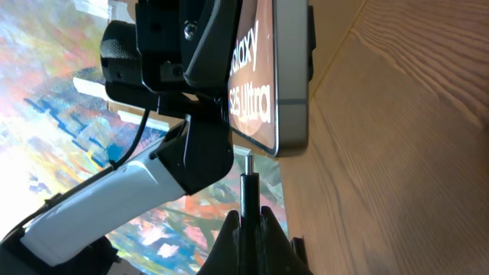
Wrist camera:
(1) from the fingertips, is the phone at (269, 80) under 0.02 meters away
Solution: no
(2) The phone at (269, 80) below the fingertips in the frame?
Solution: no
